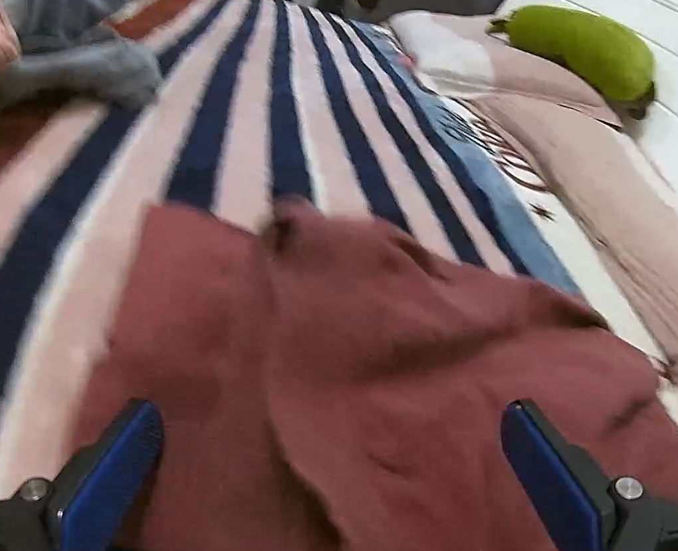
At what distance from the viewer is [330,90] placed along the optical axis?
0.479m

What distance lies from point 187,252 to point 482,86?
70.9cm

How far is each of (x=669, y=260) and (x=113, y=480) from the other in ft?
1.752

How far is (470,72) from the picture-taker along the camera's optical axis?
678mm

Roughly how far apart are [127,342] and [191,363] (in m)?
0.024

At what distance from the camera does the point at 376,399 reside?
0.146 m

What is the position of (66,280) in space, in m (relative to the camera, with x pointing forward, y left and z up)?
(0.152, 0.121, -0.002)

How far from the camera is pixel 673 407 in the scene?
26.6 centimetres

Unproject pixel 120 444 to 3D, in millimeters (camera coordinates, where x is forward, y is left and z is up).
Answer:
(85, 55, -42)

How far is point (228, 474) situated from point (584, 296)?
356 millimetres

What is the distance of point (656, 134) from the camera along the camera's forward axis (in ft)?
2.217

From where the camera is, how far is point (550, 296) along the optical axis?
0.700 ft

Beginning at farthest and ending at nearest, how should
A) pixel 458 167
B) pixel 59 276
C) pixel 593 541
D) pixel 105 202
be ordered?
pixel 458 167
pixel 105 202
pixel 59 276
pixel 593 541

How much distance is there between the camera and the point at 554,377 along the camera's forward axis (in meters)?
0.182

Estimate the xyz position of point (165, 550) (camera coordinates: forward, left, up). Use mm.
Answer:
(96, 53, -84)

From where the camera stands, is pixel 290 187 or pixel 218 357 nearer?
pixel 218 357

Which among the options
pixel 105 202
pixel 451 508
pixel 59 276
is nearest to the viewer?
pixel 451 508

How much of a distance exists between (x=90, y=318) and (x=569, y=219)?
1.742 feet

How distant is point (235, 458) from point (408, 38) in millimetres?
1001

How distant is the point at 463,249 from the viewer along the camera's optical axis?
1.003ft

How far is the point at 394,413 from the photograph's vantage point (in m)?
0.144

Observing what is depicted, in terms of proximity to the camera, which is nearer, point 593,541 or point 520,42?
point 593,541

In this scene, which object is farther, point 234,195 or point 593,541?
point 234,195
